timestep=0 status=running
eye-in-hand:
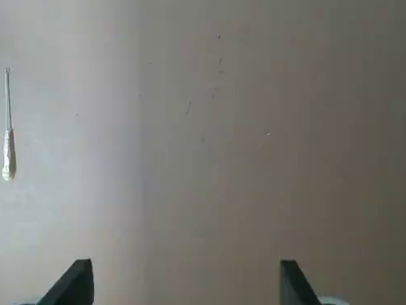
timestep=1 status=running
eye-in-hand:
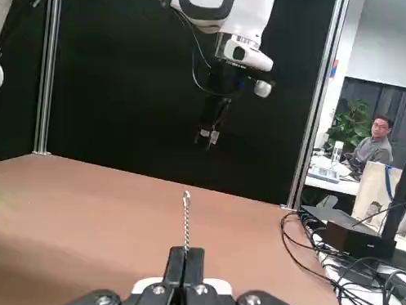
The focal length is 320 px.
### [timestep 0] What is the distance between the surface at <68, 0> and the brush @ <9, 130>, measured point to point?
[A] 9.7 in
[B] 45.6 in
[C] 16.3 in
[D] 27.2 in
[A] 9.7 in

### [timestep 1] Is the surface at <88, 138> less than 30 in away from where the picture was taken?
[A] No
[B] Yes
[A] No

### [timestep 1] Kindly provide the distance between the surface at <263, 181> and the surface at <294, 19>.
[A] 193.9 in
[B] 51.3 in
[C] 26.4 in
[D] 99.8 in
[C] 26.4 in

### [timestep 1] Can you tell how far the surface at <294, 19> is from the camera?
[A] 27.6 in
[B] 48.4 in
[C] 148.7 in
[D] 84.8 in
[B] 48.4 in

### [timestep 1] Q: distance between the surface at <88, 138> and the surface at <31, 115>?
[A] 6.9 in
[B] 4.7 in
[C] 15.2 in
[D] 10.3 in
[D] 10.3 in

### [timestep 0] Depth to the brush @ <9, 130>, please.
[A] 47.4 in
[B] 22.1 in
[B] 22.1 in

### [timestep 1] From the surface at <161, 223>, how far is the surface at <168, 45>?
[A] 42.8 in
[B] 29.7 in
[B] 29.7 in

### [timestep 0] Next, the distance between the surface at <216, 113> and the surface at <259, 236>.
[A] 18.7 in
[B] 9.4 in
[B] 9.4 in

